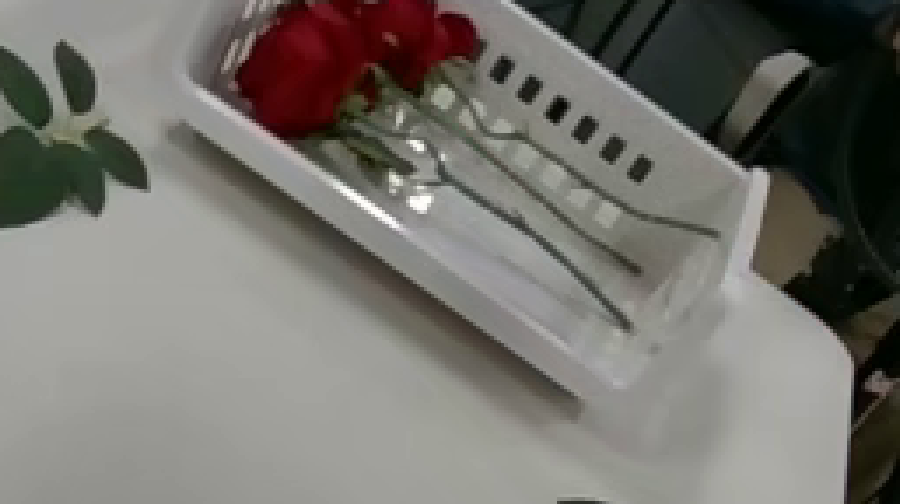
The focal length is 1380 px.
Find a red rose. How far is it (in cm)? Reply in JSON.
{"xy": [306, 68], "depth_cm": 87.7}
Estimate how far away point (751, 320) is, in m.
1.126
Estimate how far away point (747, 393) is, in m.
1.019
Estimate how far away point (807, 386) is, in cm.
109.3
